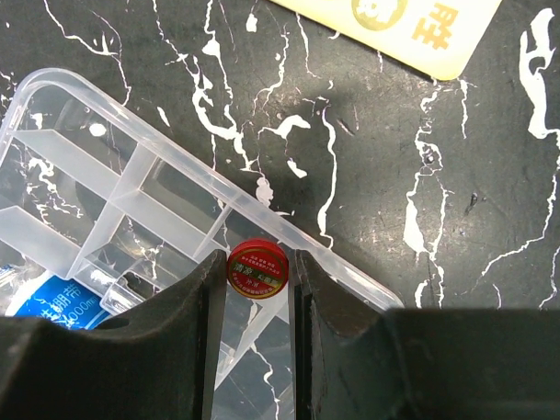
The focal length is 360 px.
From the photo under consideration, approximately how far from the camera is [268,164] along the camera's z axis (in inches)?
6.90

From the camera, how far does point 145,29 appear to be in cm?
16.6

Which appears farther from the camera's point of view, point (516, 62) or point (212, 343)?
point (516, 62)

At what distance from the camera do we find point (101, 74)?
0.568 feet

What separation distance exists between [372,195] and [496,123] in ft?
0.203

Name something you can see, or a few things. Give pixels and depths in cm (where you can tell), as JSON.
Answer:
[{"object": "small round red tin", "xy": [257, 268], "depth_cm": 14.9}, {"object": "clear divider tray", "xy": [122, 189]}]

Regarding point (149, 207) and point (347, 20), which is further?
point (149, 207)

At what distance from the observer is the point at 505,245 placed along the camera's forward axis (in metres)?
0.173

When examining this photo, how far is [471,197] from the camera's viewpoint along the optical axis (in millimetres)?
169

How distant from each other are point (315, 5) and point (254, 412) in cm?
21.5

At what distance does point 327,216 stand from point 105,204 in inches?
4.57

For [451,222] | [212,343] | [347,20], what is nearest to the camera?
[212,343]

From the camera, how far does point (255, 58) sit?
16.5 centimetres

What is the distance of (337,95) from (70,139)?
0.441 ft

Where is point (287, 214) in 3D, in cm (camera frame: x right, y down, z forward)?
(0.4, 0.2, 18.0)

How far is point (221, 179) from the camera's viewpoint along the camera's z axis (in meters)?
0.177

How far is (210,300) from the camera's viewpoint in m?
0.089

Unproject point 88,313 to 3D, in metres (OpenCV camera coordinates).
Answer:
(-0.094, 0.051, 0.175)
